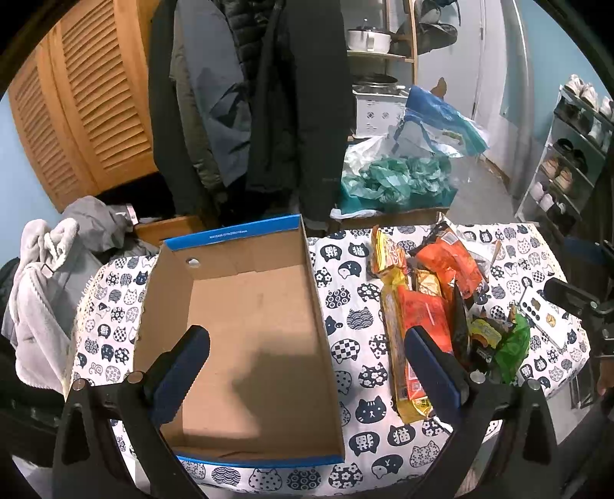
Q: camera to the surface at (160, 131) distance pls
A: The depth is 461 millimeters.
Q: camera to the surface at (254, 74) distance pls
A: The depth is 451 millimeters.
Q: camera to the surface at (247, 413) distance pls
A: The depth is 265 millimeters.
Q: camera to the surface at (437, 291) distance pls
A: The depth is 334 millimeters.
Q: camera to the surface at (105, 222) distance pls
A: The depth is 569 millimeters.
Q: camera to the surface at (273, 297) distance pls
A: The depth is 379 millimeters.
